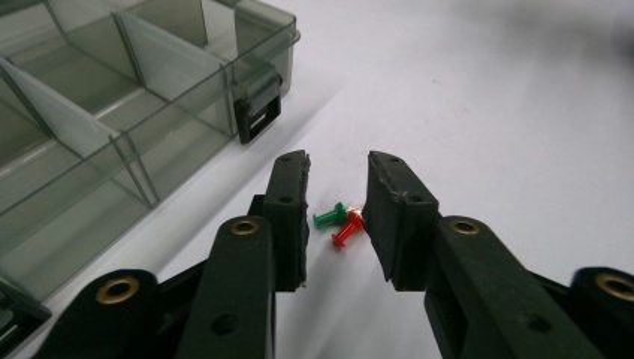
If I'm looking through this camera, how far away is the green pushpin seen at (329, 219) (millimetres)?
126mm
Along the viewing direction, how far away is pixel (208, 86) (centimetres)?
11.8cm
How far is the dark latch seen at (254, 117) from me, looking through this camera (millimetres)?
146mm
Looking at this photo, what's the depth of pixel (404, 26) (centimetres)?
24.4cm
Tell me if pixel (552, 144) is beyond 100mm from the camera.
Yes
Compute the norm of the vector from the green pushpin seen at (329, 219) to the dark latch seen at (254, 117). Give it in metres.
0.058m
